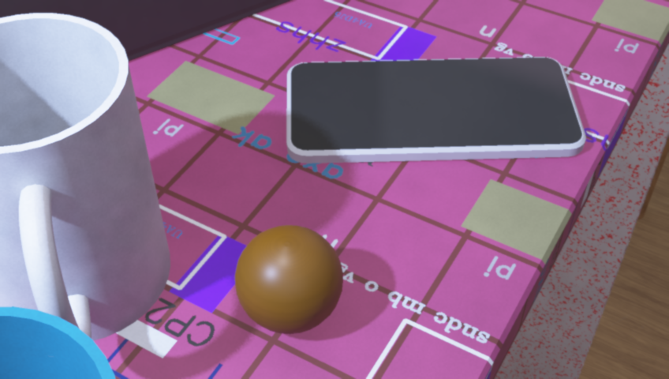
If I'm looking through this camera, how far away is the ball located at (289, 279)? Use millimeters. Approximately 331 millimetres.
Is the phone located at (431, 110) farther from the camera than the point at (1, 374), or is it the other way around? The phone located at (431, 110).
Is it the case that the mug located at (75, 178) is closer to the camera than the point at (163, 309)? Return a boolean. True
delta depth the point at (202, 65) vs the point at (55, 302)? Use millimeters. Approximately 195 millimetres.
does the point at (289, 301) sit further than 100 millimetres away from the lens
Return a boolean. True
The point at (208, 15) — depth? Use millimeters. Approximately 486 millimetres.
